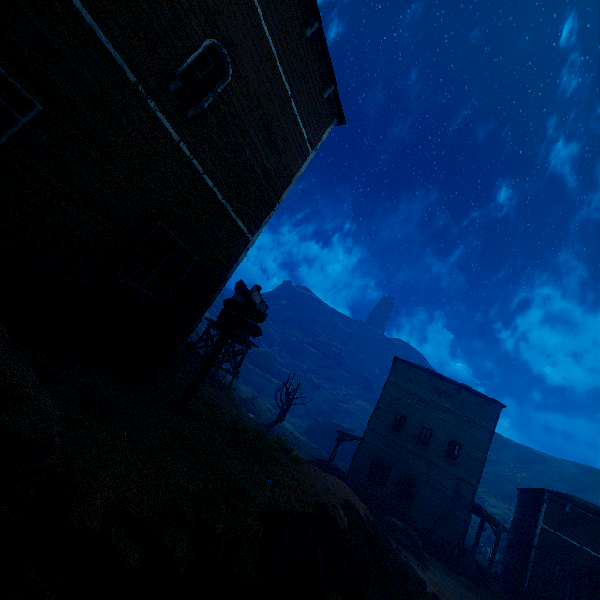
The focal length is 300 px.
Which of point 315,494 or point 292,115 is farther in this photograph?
point 292,115

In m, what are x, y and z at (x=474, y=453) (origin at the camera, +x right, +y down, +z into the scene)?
(12.45, 10.91, 21.36)

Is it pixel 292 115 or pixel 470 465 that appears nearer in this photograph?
pixel 292 115

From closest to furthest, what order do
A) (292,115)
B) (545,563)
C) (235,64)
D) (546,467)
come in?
(235,64)
(292,115)
(545,563)
(546,467)

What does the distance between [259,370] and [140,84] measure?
67085 mm

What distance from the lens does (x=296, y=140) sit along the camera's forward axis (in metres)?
9.86

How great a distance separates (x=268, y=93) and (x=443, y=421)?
23736mm

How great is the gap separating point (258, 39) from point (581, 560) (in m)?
31.4

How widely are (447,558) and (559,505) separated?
8441 mm

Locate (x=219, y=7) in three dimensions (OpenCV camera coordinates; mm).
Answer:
(-1777, -6476, 6652)

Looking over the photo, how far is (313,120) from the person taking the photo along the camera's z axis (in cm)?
1024

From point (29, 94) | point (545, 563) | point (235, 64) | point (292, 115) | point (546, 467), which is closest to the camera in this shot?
point (29, 94)

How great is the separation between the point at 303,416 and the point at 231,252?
70797 millimetres

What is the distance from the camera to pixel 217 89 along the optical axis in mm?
7102

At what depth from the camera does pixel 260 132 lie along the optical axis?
8.55 m

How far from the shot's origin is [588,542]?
18.9 m

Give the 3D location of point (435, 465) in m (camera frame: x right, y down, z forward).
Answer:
(9.72, 11.87, 21.52)

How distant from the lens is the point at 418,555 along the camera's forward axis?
16.9 m

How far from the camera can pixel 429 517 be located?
20328mm

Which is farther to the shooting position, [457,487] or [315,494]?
[457,487]

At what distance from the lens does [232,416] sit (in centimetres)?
1020

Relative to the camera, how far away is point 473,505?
819 inches

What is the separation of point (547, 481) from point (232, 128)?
7918 cm
